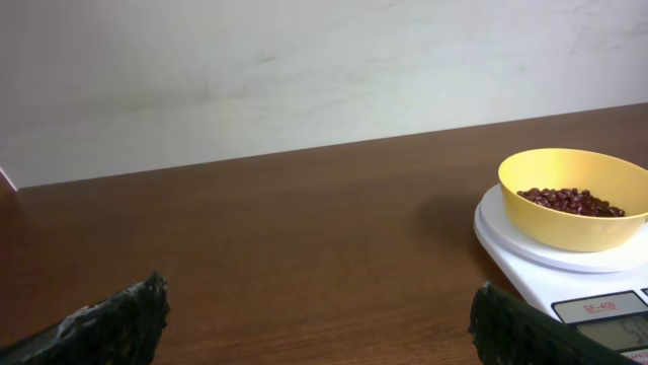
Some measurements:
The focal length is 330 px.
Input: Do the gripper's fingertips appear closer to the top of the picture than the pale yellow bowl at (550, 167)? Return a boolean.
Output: false
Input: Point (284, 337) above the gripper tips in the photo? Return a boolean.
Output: false
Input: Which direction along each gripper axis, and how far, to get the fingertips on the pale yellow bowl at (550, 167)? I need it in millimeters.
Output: right by 237, down by 64, forward by 244
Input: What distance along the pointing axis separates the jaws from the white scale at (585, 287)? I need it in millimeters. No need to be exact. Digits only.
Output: 129
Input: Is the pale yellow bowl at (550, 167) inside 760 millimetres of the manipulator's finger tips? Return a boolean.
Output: true
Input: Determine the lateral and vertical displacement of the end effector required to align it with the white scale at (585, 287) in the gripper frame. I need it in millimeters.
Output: right by 211, down by 119
